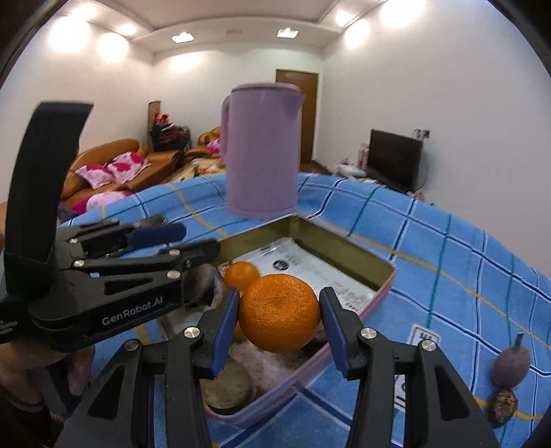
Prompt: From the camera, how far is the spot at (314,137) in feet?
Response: 13.4

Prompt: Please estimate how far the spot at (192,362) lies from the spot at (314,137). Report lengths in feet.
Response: 15.2

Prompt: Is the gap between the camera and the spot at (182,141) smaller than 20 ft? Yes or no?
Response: yes

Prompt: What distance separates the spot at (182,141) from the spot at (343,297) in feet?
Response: 13.2

